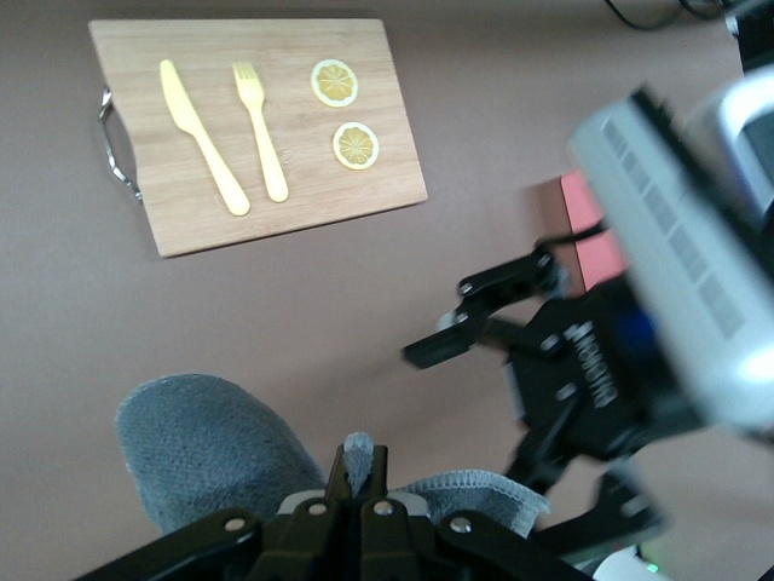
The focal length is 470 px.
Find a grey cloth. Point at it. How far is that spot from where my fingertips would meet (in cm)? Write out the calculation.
Where the fingertips would meet: at (361, 473), depth ≈ 16.4 cm
Grey cloth: at (208, 450), depth ≈ 16.0 cm
Ahead = object depth − fingertip depth = 16.0 − 16.4 = -0.4 cm
Right of the fingertips ≈ -5.2 cm
Down from the fingertips ≈ -0.9 cm
Total distance = √(ahead² + right² + down²) = √((-0.4)² + (-5.2)² + (-0.9)²) = 5.3 cm
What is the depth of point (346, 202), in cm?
59.8
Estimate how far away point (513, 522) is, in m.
0.159
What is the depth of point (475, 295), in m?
0.276
